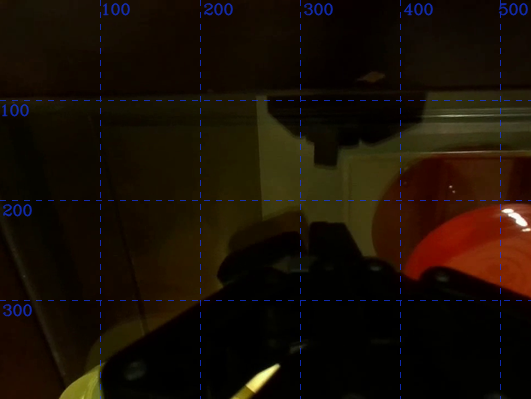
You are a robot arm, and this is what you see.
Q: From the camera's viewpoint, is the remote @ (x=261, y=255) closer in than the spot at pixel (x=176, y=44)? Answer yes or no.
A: no
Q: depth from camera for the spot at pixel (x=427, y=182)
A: 28.2 cm
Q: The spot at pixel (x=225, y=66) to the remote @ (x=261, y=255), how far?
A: 10.1 cm
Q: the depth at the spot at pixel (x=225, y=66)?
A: 19.1 cm
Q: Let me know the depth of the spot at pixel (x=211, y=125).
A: 30.0 cm
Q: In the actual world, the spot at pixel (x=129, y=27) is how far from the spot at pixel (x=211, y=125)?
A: 11.7 cm
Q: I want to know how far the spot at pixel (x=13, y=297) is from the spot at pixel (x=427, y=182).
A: 30.3 cm
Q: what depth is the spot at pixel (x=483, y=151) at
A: 26.9 cm
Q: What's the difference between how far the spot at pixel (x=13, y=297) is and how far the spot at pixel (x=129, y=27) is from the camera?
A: 9.9 cm
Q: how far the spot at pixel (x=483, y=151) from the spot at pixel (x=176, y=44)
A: 20.4 cm
